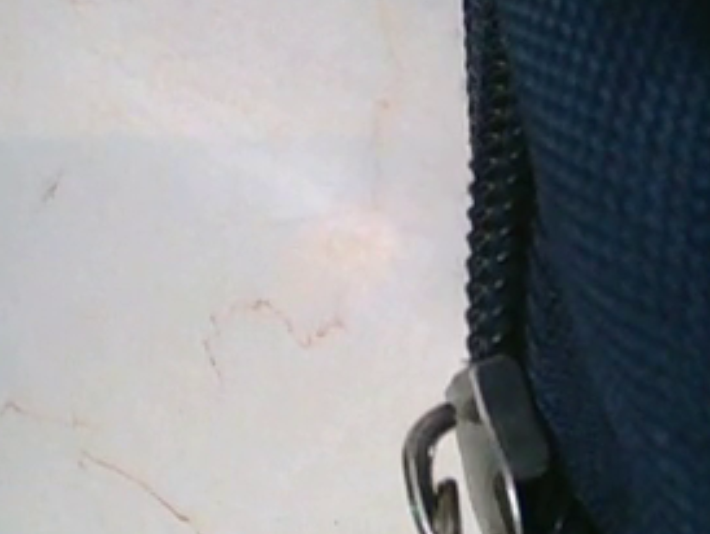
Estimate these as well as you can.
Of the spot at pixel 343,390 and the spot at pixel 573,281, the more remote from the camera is the spot at pixel 343,390.
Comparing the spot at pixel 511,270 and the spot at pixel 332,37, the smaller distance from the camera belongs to the spot at pixel 511,270.
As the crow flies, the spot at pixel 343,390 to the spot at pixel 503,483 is 85 millimetres.
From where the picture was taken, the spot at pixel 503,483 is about 81 millimetres away.
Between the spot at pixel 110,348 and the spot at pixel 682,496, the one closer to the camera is the spot at pixel 682,496.
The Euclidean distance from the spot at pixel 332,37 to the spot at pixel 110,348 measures 87 millimetres.
